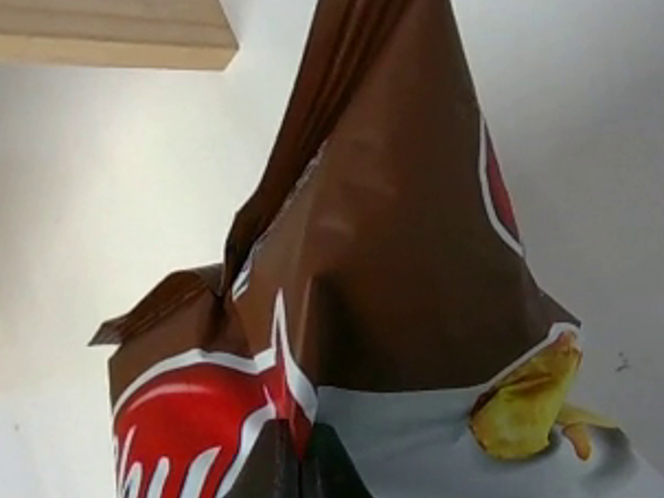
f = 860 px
Depth check: which is nearer the camera, the bag @ (x=402, y=358) or point (x=621, y=281)?
The bag @ (x=402, y=358).
I'm wondering how far point (x=334, y=349) is from the bag @ (x=402, y=358). Measure in cm.
About 1.3 cm.
Looking at this photo, is point (x=215, y=319) farther from the camera than point (x=334, y=349)? (Y/N)
Y.
